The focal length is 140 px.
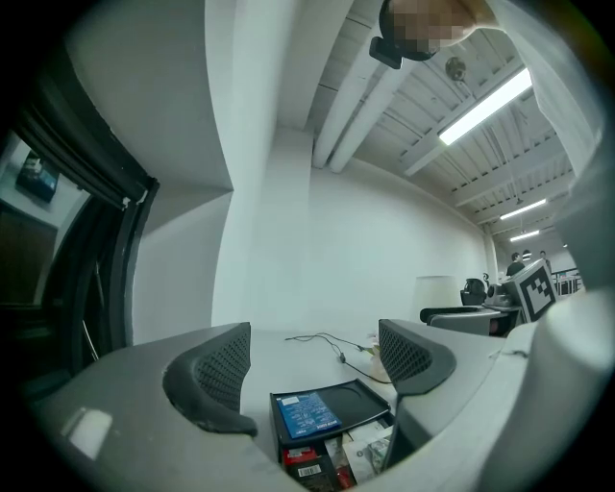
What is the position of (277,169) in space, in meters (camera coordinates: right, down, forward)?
(-0.279, -0.666, 1.124)

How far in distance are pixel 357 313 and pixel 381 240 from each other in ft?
2.649

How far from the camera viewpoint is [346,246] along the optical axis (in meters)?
1.361

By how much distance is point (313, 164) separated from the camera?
58.26 inches

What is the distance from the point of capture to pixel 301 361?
517mm

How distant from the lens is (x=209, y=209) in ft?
1.205

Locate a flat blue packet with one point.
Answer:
(307, 412)

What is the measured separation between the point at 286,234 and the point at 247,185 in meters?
0.510

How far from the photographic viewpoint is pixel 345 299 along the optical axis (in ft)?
4.101

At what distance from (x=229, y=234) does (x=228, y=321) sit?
33.6 cm

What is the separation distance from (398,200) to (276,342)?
206.6 centimetres

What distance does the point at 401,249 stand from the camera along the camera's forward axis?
61.21 inches

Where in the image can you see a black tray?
(351,405)

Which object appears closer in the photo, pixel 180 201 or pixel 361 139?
pixel 180 201

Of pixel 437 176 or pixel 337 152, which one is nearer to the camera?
pixel 337 152

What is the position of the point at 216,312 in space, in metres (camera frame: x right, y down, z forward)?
(-0.265, 0.184, 0.349)

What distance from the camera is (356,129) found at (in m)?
1.014

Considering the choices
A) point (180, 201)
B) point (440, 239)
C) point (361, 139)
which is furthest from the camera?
point (440, 239)

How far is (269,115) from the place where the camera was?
65.4 centimetres
